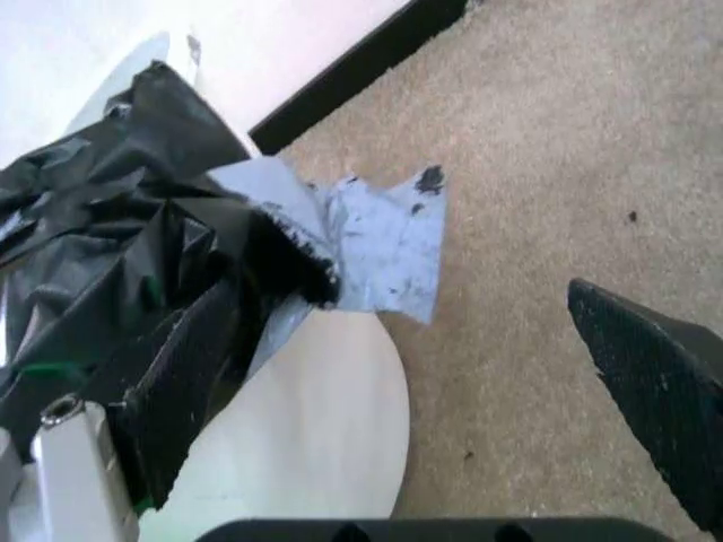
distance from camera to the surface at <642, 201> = 0.291 metres
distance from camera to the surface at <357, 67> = 0.558 metres
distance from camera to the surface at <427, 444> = 0.303 metres
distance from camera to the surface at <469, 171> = 0.403 metres
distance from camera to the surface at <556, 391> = 0.269 metres
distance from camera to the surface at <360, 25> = 0.523 metres
